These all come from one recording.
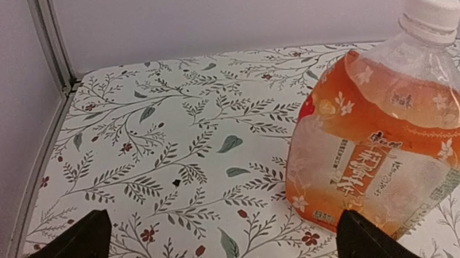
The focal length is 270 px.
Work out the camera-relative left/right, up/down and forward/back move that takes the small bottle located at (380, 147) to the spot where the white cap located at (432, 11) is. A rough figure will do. Right: 0.01 metres, up: 0.06 metres, back: 0.03 metres
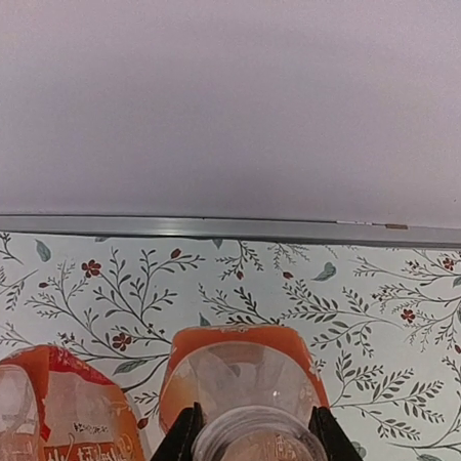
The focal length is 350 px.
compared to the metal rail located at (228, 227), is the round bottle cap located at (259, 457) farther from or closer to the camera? Closer
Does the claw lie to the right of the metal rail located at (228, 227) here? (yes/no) Yes
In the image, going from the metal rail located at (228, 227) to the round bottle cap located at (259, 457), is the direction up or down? Down
